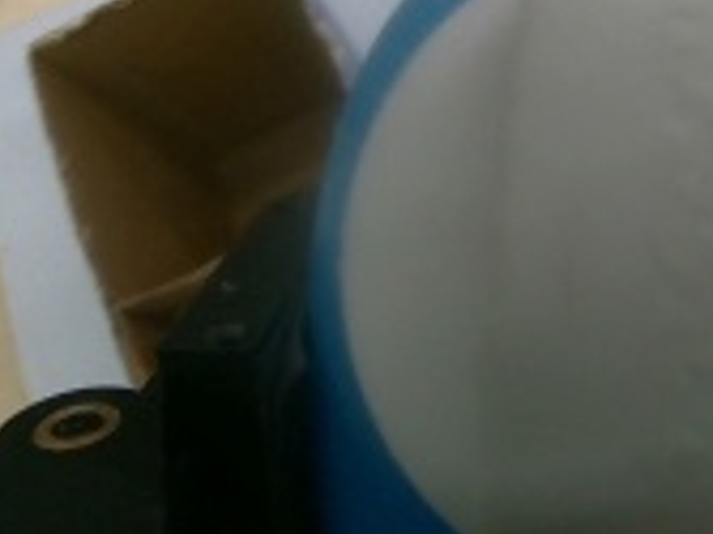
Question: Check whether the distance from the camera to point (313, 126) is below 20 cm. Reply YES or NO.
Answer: NO

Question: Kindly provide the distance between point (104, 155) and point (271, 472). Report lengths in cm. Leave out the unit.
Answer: 30.6

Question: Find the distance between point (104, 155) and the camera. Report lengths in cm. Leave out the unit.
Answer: 36.3

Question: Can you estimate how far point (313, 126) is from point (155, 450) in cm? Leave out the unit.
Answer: 41.9

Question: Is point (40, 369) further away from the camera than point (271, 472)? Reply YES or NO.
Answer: YES

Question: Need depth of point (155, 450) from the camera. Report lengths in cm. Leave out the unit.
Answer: 7.0

